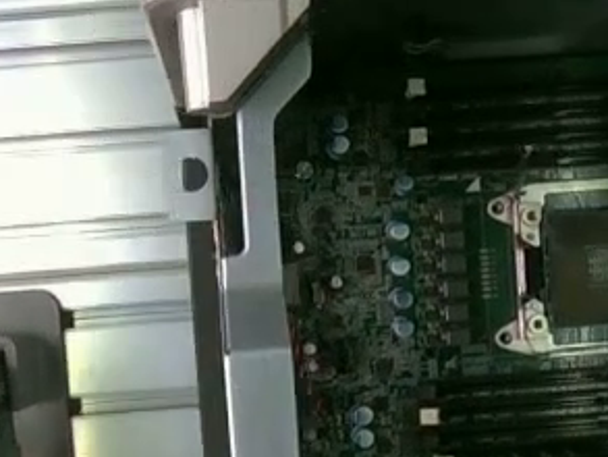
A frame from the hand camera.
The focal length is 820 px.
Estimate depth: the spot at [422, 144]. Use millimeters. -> Roughly 354 mm.
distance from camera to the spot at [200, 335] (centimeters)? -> Roughly 35 cm.
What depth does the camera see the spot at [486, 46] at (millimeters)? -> Roughly 353 mm.
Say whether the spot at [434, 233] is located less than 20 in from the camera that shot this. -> Yes.
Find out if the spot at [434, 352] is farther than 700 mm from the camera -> No.
